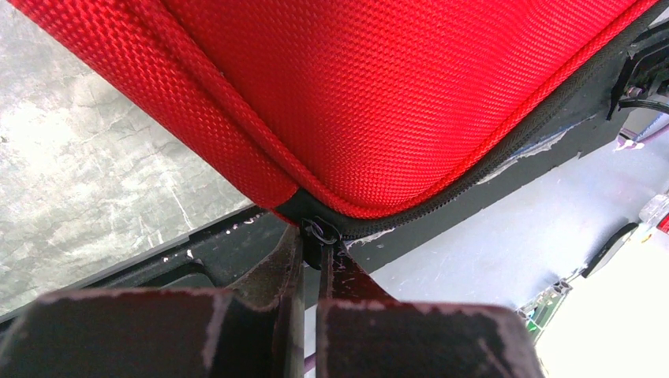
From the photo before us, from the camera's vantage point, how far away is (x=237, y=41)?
0.276 feet

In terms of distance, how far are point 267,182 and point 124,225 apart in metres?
0.11

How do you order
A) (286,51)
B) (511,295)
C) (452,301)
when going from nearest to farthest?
(286,51)
(452,301)
(511,295)

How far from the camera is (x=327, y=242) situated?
0.11m

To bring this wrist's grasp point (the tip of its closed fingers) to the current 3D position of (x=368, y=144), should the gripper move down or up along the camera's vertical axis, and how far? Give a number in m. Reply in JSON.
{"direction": "up", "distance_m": 0.031}

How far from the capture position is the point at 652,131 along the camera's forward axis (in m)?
0.44

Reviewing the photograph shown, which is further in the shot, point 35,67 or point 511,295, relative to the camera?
point 511,295

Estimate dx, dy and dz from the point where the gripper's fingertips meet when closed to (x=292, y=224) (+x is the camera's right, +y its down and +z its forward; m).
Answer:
(-0.009, -0.005, -0.027)

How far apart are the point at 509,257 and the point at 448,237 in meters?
0.18

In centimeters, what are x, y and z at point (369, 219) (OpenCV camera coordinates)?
(1.2, 1.0, 11.8)

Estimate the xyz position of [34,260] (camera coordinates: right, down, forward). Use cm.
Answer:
(-14.5, 3.3, 16.3)

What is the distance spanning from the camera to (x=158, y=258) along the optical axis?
19.6 cm

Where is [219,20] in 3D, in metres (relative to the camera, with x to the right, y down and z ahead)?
(-0.028, -0.041, 0.082)

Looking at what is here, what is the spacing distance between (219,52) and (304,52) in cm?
2.2

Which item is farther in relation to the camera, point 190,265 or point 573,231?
point 573,231

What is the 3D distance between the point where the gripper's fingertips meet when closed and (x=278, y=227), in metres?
0.08

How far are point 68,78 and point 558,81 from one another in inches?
7.35

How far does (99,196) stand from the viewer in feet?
0.53

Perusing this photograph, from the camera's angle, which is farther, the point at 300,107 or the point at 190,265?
the point at 190,265

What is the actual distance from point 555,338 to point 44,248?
38.99 inches

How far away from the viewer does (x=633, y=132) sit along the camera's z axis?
413 mm

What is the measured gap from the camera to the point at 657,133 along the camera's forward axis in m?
0.45

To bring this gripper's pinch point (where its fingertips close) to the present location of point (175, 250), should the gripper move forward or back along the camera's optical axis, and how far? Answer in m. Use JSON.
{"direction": "forward", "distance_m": 0.049}

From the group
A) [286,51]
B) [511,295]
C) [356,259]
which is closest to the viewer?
[286,51]

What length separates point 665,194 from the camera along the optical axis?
0.67m

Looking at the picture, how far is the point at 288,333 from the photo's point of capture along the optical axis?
0.06 metres

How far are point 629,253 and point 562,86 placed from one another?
84.3 cm
